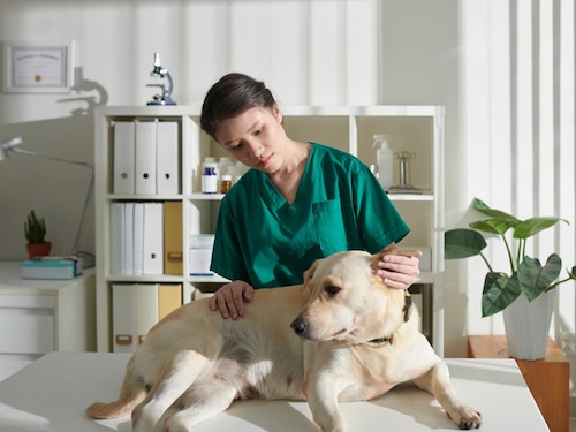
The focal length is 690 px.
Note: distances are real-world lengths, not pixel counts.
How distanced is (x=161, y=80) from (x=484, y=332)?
2045 mm

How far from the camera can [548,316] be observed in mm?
2923

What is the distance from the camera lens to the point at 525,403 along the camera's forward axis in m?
1.32

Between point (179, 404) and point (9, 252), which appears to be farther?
point (9, 252)

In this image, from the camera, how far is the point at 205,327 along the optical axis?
4.52ft

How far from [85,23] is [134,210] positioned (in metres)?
1.07

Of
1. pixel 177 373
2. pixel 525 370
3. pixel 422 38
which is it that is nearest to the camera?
pixel 177 373

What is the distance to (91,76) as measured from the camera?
3554 mm

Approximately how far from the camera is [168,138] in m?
3.14

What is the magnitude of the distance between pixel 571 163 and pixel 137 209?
2071 mm

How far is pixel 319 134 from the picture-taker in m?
3.43

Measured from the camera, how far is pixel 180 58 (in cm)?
351

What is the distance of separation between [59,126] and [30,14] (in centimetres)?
58

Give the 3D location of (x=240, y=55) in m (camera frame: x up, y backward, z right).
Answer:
(0.80, -3.48, -0.24)

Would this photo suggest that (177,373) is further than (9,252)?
No

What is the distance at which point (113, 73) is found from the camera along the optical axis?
355 cm

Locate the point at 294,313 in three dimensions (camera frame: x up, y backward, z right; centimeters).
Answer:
(-19, -137, 1)

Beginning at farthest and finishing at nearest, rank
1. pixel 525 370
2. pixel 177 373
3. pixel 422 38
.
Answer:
pixel 422 38, pixel 525 370, pixel 177 373

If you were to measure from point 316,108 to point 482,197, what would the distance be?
96 cm

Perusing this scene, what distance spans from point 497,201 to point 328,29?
1184mm

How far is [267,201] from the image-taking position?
1.72 metres

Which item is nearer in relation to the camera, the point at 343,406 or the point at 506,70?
the point at 343,406

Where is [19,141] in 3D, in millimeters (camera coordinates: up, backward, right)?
(347, -3251, -1247)
